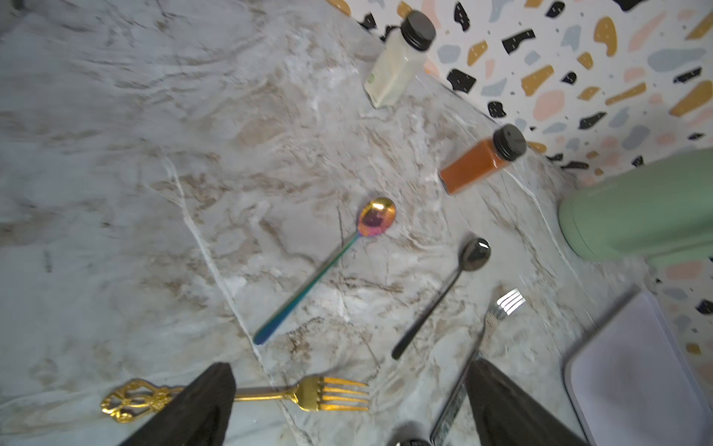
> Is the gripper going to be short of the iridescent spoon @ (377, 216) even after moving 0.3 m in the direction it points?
no
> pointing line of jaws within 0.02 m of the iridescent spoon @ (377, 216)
no
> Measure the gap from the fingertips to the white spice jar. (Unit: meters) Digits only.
0.326
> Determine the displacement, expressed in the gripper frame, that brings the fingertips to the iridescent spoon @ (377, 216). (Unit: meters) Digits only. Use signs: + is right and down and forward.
[0.030, 0.031, 0.211]
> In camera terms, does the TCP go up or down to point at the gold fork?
down
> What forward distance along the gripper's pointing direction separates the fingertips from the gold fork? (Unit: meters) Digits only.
0.053
